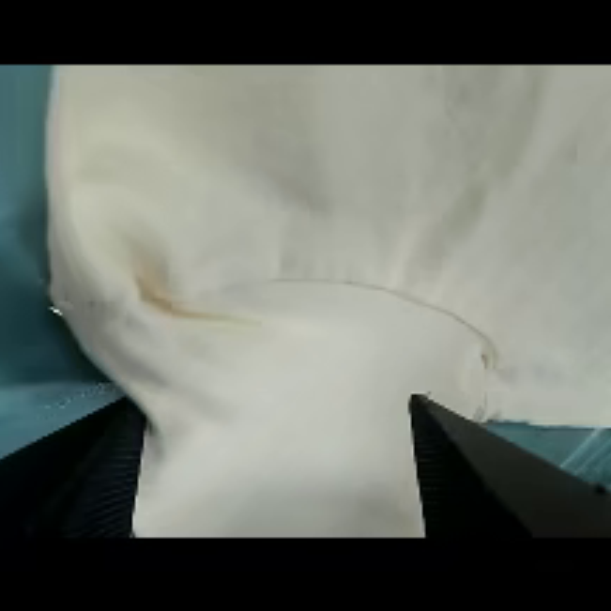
### If I drew a straight line from the point at x=446, y=130 to the point at x=477, y=94, how long would it be, in m? Return JSON.
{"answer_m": 0.012}

### Measure how far the point at x=423, y=150 and the point at x=592, y=133 are from each other. In m, please. Return JSON.
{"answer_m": 0.077}

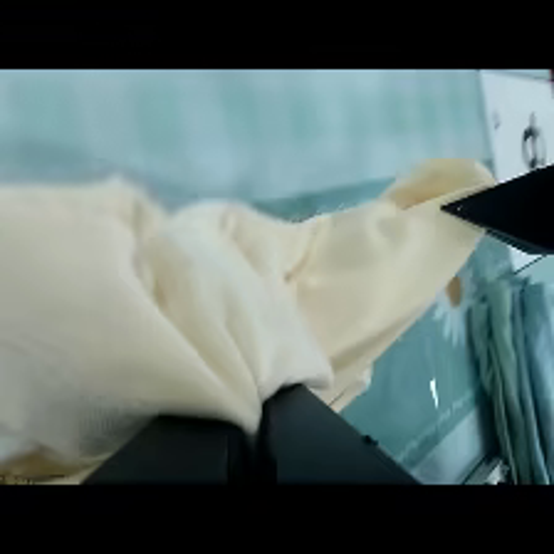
### If I drew a straight line from the point at x=248, y=154 to the point at x=532, y=144, how long would it be, in m? Return JSON.
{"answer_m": 0.673}

### Measure how far the point at x=33, y=124 and the point at x=389, y=387 are from each other. In m, please. Return JSON.
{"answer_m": 0.380}

